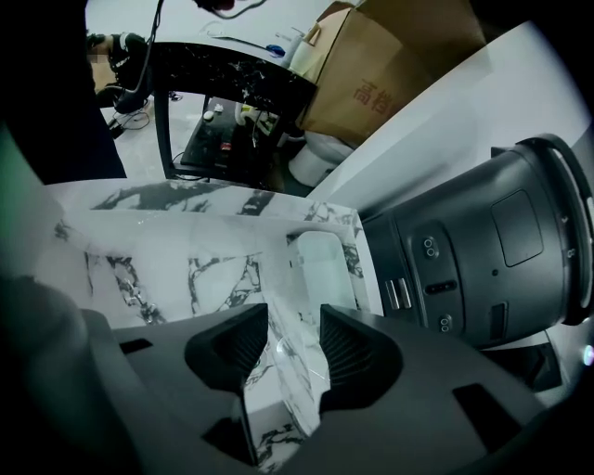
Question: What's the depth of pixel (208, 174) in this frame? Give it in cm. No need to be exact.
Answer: ~59 centimeters.

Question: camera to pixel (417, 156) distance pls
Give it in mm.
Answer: ~371 millimeters.

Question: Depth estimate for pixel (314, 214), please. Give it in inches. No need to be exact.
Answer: ~6 inches.

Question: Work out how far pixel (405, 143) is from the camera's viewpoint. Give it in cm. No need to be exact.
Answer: ~32 centimeters.

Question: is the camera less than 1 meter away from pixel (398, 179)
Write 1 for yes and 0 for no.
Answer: 1

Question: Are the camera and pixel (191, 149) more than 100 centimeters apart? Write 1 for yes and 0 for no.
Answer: 0

